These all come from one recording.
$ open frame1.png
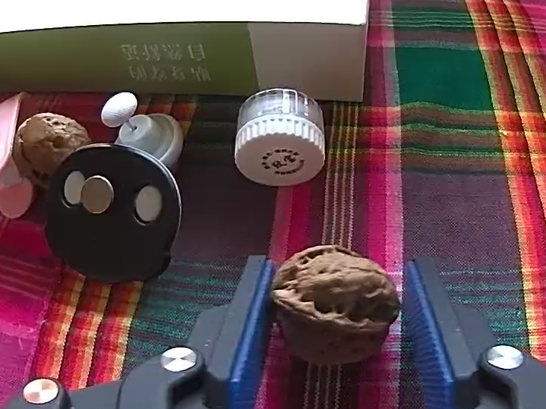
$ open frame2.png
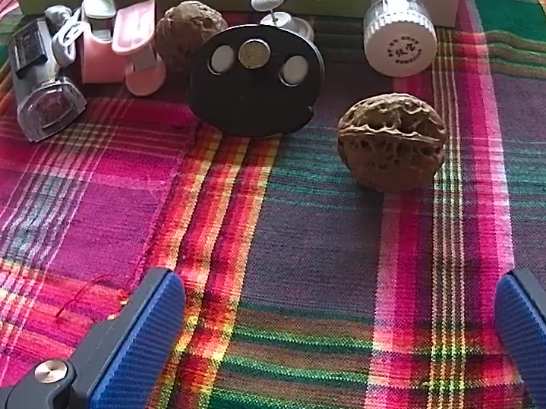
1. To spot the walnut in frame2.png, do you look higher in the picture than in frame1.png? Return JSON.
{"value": "yes"}
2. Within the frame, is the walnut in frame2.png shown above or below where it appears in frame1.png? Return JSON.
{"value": "above"}
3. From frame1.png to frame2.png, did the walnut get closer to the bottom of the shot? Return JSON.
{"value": "no"}
